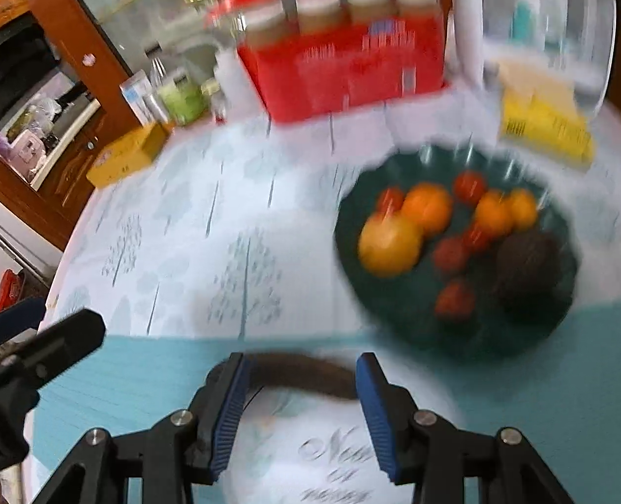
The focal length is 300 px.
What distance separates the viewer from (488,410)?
0.18m

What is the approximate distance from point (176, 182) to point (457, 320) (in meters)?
0.44

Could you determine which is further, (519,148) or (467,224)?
(519,148)

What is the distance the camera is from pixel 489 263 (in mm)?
238

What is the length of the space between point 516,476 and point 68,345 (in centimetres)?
15.3

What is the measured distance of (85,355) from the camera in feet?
0.31

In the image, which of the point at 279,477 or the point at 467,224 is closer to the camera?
the point at 279,477

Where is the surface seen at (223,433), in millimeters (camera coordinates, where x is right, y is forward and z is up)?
(-24, 70, -50)

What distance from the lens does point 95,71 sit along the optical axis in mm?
461

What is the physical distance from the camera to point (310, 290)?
28.0 cm

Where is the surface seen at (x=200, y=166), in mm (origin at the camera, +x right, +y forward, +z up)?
(-175, 447, 139)

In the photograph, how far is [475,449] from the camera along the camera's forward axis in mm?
61

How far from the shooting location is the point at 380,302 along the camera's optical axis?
23.9 centimetres

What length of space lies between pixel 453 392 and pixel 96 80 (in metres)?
0.85

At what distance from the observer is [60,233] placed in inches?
38.56

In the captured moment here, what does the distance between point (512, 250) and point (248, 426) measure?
26.3 cm

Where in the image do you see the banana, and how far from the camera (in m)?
(301, 369), 0.212 m

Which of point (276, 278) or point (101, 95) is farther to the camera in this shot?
point (101, 95)
